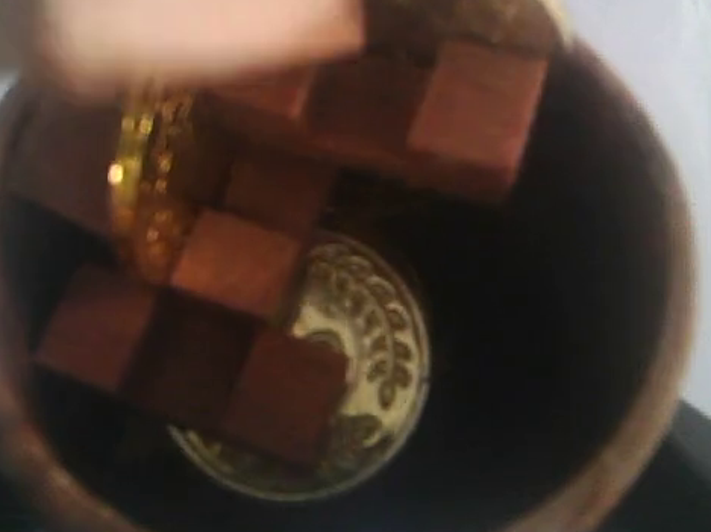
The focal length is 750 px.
Q1. Let me know the depth of pixel (698, 34). Measure in centimetres.
A1. 51.7

Q2. Pixel (651, 411) further away than pixel (669, 79)? Write 1 for yes and 0 for no.
A2. 0

Q3. Roughly how far is pixel (651, 411) from pixel (685, 70) in the actual scene? Measure in centimetres.
A3. 51.3

Q4. what is distance of pixel (693, 20) to the camera
Measure in centimetres.
A4. 51.8

Q5. Can you see whether pixel (685, 70) or pixel (681, 212) is farther from the camera?
A5. pixel (685, 70)

Q6. What distance separates pixel (654, 41) from the camera? Measure in centimetres.
A6. 52.6

Q7. how far pixel (681, 212) from pixel (654, 41)
Measure in centimetres.
A7. 50.6

